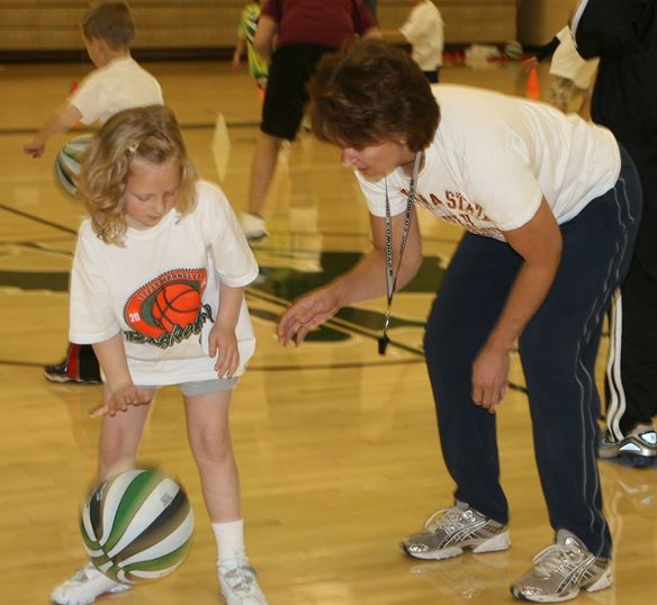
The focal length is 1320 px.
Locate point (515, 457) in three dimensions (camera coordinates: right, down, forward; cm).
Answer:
(62, 51, 436)

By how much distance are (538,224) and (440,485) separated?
1388 millimetres

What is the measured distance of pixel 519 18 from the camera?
2100cm

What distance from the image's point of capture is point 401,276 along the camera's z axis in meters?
3.45

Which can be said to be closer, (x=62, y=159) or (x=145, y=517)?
(x=145, y=517)

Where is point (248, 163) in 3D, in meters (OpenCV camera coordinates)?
(-0.65, -1.13, 10.68)

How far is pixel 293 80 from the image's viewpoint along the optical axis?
25.6 feet

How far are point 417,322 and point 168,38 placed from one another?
14.4 metres

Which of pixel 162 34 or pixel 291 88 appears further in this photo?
pixel 162 34

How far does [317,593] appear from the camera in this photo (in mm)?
3326

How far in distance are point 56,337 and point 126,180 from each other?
2863 mm

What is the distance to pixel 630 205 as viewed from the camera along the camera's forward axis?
3293mm

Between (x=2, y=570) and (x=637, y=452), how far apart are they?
6.82 ft

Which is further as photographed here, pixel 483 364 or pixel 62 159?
pixel 62 159

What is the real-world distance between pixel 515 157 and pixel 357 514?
4.45ft

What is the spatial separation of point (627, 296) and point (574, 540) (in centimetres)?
129

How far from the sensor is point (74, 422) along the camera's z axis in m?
4.69

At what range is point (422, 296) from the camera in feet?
21.4

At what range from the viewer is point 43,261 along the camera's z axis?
7118 mm

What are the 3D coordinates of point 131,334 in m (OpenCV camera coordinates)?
(-0.48, 0.08, 3.21)

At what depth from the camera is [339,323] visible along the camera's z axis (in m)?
6.08

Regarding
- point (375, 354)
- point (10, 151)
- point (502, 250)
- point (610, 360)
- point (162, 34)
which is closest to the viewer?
point (502, 250)

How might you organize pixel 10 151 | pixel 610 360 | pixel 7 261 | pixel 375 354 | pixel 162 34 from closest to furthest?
pixel 610 360 → pixel 375 354 → pixel 7 261 → pixel 10 151 → pixel 162 34
